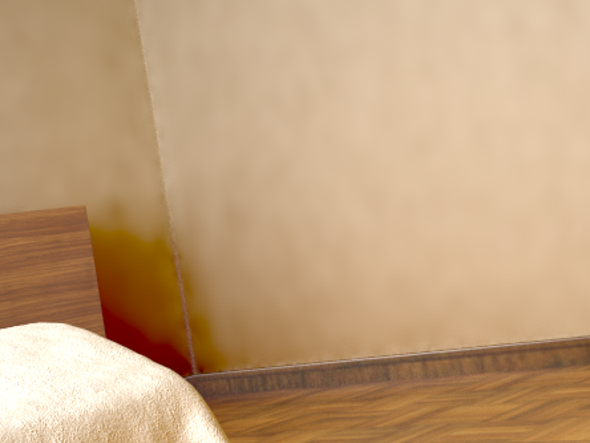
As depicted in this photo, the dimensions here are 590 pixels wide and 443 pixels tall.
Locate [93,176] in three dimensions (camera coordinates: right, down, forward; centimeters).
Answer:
(-90, -21, 532)

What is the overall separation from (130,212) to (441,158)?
5.37 ft

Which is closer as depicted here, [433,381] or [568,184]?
[568,184]

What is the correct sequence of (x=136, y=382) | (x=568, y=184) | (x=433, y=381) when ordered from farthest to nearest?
(x=433, y=381) > (x=568, y=184) > (x=136, y=382)

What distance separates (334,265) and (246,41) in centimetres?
106

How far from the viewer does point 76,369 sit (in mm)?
2277

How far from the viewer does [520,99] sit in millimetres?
4204

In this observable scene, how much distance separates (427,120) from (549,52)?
0.60 metres

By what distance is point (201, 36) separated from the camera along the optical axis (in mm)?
5330

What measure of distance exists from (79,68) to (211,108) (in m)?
0.63

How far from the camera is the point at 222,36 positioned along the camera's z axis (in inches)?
206

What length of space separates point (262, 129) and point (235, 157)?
0.21m

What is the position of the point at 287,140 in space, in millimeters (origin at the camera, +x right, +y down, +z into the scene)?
(-31, -348, 5023)

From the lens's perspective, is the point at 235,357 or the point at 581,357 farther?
the point at 235,357

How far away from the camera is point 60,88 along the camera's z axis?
5250mm

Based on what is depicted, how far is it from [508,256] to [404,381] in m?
0.69

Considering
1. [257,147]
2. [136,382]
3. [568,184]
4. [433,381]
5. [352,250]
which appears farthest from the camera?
[257,147]

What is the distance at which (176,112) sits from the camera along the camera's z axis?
5499 millimetres

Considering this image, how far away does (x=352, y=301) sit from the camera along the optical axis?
4863mm

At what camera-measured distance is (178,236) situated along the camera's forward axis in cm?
557

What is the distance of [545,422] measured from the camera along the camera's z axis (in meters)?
3.19

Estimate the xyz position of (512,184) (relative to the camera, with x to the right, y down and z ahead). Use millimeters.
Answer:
(792, -136, 4269)
